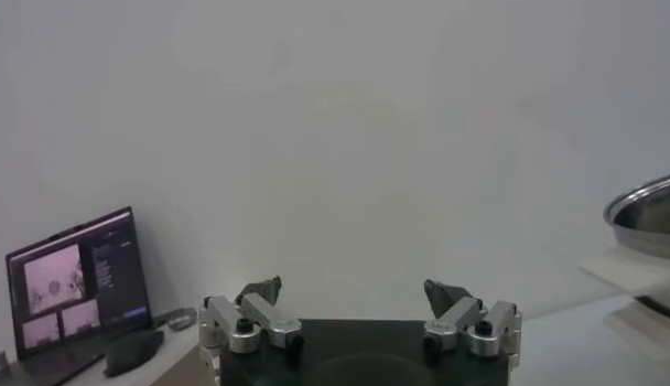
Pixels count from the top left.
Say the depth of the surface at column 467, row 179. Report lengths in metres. Roughly 0.65 metres.
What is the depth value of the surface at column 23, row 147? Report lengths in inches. Roughly 34 inches.
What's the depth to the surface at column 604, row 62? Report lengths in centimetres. Roughly 59 centimetres.
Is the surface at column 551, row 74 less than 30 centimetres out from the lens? No.
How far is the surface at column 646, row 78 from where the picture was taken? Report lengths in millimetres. Roughly 580 millimetres.
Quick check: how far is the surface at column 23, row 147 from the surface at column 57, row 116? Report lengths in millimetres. Roughly 122 millimetres.
